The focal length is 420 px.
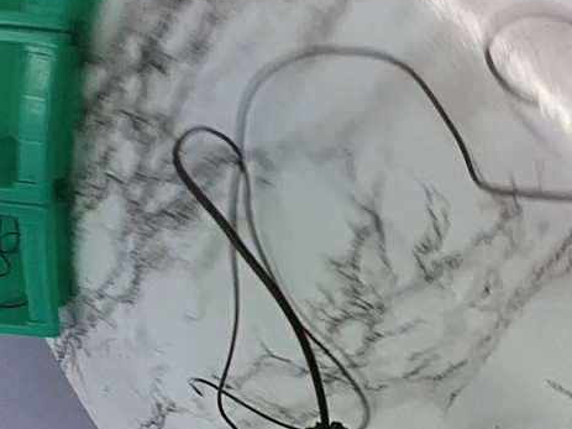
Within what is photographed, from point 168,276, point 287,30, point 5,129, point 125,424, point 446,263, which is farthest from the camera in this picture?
point 5,129

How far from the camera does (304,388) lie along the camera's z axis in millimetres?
197

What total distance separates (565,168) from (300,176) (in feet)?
0.348

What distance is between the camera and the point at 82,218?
0.299 m

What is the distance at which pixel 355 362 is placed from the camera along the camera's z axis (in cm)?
17.8

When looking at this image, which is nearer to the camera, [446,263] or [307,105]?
[446,263]

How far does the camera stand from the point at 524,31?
0.117m

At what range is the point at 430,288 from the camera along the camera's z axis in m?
0.152

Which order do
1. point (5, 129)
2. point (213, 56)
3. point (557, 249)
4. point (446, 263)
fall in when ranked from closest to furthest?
point (557, 249)
point (446, 263)
point (213, 56)
point (5, 129)

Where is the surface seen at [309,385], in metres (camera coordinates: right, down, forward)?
(0.011, 0.084, 0.195)

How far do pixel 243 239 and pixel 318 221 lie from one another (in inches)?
1.73

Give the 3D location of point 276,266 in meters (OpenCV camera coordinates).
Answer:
(-0.005, 0.024, 0.194)

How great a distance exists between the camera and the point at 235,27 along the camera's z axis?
0.187 m

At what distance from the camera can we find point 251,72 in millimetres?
185

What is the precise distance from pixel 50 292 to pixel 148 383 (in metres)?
0.108

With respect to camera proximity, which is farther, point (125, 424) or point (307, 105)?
point (125, 424)

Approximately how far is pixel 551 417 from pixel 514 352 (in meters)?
0.034

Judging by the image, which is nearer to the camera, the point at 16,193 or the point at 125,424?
the point at 16,193

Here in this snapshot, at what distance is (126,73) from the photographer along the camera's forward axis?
0.240 metres

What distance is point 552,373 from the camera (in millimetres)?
127

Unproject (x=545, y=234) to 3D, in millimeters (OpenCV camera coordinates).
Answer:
(89, 6, 124)

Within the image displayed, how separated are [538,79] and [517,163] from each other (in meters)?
0.030

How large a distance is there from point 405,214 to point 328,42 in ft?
0.251
